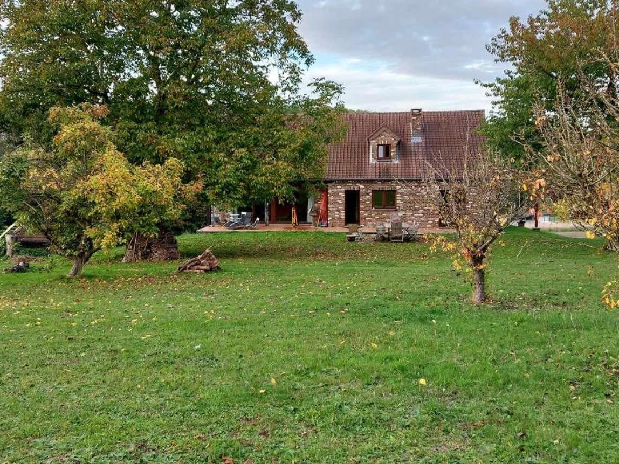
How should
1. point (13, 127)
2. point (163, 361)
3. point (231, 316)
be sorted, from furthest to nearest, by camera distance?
point (13, 127) → point (231, 316) → point (163, 361)

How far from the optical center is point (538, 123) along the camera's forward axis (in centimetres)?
697

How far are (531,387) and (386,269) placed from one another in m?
10.5

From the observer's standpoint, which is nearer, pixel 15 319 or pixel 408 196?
pixel 15 319

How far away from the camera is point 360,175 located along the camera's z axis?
3164cm

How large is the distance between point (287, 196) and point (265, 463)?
17022 mm

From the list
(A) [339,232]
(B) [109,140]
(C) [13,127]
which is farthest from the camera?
(A) [339,232]

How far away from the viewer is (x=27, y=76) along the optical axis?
17848 millimetres

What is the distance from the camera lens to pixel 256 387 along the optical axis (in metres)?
6.35

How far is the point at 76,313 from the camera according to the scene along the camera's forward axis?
10.5 m

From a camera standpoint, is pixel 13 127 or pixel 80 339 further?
pixel 13 127

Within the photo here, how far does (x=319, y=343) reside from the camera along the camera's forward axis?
317 inches

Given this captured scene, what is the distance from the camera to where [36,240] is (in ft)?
84.3

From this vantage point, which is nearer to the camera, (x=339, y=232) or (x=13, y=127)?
(x=13, y=127)

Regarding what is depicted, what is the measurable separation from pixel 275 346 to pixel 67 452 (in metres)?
3.52

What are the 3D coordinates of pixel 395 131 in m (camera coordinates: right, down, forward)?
(5.00, -5.86, 32.98)

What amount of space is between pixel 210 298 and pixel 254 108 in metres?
10.4

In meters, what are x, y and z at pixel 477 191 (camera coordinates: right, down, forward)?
(3.49, -0.85, 11.93)

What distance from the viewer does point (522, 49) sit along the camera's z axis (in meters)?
21.3

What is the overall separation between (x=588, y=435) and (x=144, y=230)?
1199 centimetres

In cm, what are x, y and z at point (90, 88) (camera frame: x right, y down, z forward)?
(-770, -504, 1932)

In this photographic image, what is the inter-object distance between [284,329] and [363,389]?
2.76 meters

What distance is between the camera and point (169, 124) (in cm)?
1943
